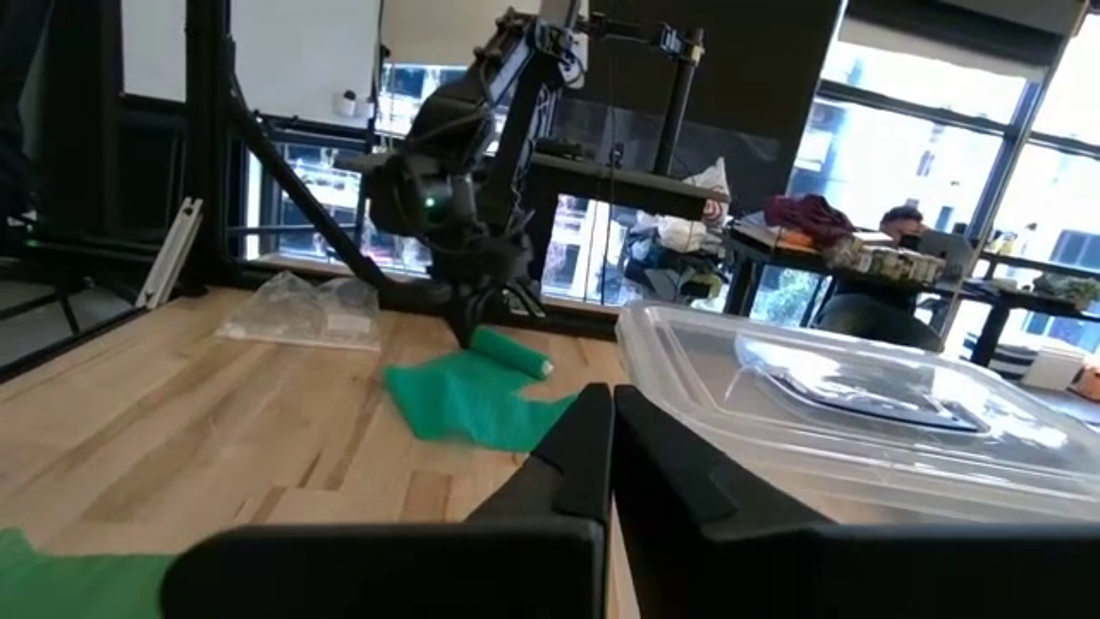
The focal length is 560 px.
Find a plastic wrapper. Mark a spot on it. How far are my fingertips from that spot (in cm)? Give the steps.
Where the fingertips would meet: pixel (613, 406), depth ~ 10.9 cm
Plastic wrapper: pixel (296, 312), depth ~ 64.5 cm
Ahead = object depth - fingertip depth = 64.5 - 10.9 = 53.6 cm
Right of the fingertips ~ -31.7 cm
Down from the fingertips ~ -1.8 cm
Total distance = sqrt(ahead**2 + right**2 + down**2) = sqrt(53.6**2 + (-31.7)**2 + (-1.8)**2) = 62.3 cm
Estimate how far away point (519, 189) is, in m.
0.736
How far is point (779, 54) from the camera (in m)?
3.320
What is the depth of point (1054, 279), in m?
2.602
